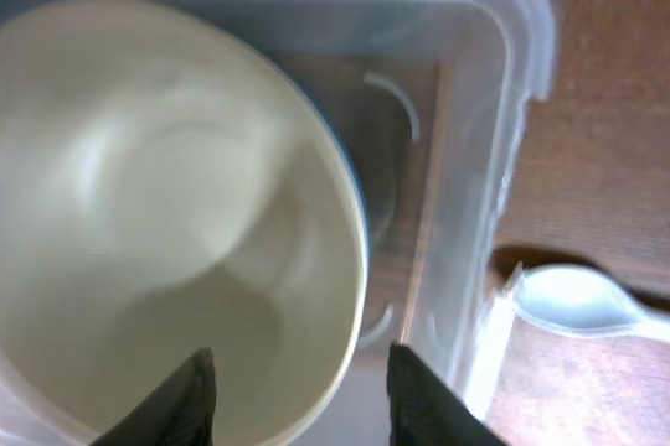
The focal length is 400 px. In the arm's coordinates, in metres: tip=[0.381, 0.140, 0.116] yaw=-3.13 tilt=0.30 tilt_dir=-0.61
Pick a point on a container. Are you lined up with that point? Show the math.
Container: at (422, 73)
Where the gripper would land: (349, 230)
Gap right in the picture ≈ 0.031 m
Gap up in the picture ≈ 0.078 m
Picture right, in the arm's axes = (cos(yaw), sin(yaw)) = (cos(-3.13), sin(-3.13)) = (-1.000, -0.012)
Picture up, in the arm's axes = (-sin(yaw), cos(yaw)) = (0.012, -1.000)
Move = gap right × picture right + gap up × picture up = 0.031 × (-1.000, -0.012) + 0.078 × (0.012, -1.000) = (-0.030, -0.078) m
Target = tip + move = (0.381, 0.140) + (-0.030, -0.078) = (0.351, 0.062) m
Distance to move = √((-0.030)² + (-0.078)²) = 0.084 m
Lined up (within 0.02 m)? 0.084 ≥ 0.02, so no
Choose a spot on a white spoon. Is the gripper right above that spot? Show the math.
White spoon: at (573, 302)
Where the gripper would land: (349, 230)
Gap right in the picture ≈ 0.111 m
Gap up in the picture ≈ -0.028 m
Picture right, in the arm's axes = (cos(yaw), sin(yaw)) = (cos(-3.13), sin(-3.13)) = (-1.000, -0.012)
Picture up, in the arm's axes = (-sin(yaw), cos(yaw)) = (0.012, -1.000)
Move = gap right × picture right + gap up × picture up = 0.111 × (-1.000, -0.012) + (-0.028) × (0.012, -1.000) = (-0.111, 0.027) m
Target = tip + move = (0.381, 0.140) + (-0.111, 0.027) = (0.270, 0.167) m
Distance to move = √((-0.111)² + 0.027²) = 0.114 m
Lined up (within 0.02 m)? 0.114 ≥ 0.02, so no
